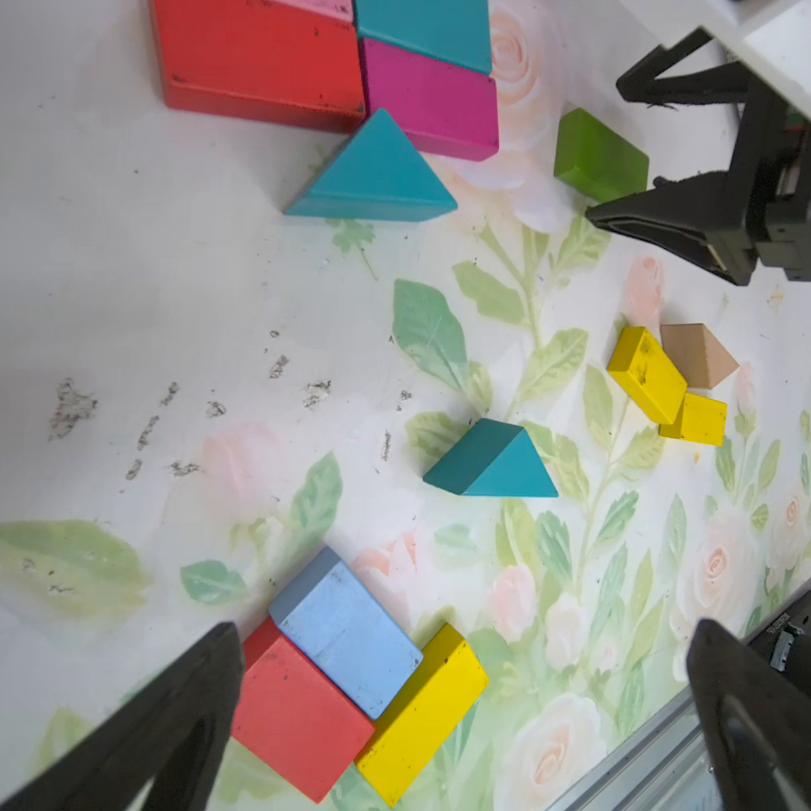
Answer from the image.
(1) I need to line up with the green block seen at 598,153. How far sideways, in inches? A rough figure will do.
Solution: 3 in right
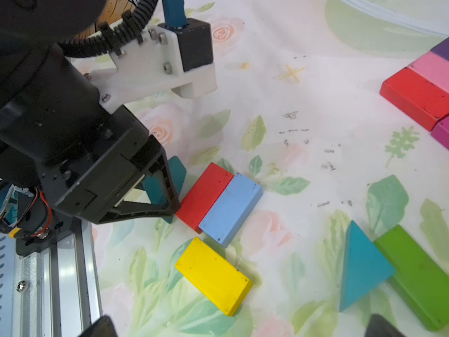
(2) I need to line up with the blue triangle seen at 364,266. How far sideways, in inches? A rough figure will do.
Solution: 3 in right
